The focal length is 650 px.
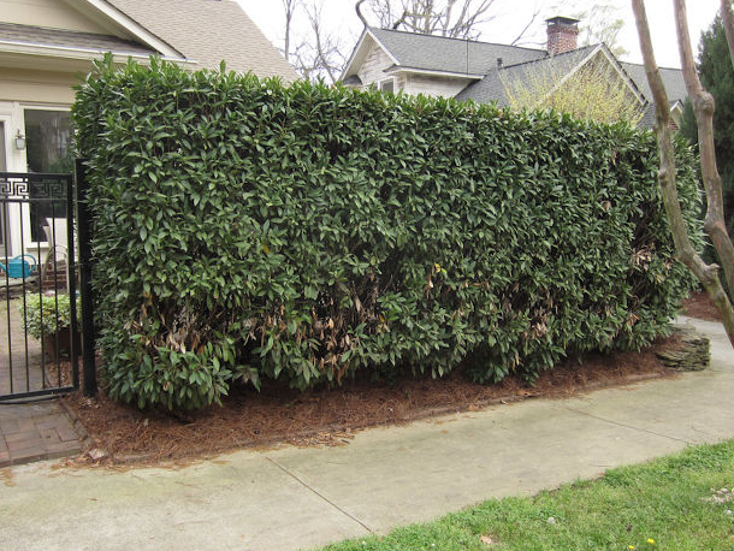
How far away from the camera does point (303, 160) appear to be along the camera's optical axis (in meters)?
4.76

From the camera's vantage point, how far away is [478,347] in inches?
236

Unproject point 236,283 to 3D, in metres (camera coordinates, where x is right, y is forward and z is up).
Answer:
(-0.90, 4.45, -0.05)

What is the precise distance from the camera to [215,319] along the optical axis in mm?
4638

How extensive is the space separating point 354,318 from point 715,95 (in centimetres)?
851

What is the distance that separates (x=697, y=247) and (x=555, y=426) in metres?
3.38

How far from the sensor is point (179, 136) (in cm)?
436

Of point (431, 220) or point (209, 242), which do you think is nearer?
point (209, 242)

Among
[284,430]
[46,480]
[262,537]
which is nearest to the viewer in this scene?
[262,537]

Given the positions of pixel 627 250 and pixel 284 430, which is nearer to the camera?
pixel 284 430

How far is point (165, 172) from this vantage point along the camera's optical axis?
14.0 ft

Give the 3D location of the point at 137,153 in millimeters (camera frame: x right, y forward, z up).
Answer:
(-1484, 4183, 791)

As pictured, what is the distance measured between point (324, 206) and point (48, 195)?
7.16ft

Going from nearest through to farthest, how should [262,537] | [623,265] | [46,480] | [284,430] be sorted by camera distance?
[262,537]
[46,480]
[284,430]
[623,265]

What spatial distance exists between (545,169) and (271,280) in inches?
113

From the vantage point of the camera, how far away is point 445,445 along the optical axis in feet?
15.9

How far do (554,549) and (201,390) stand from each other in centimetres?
247

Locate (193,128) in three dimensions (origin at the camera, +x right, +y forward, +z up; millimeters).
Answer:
(-1175, 4365, 996)

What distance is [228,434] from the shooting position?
4745 millimetres

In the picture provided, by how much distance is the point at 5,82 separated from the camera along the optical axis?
9257mm

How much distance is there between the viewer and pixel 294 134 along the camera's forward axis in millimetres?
4732

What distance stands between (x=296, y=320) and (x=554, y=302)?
275cm
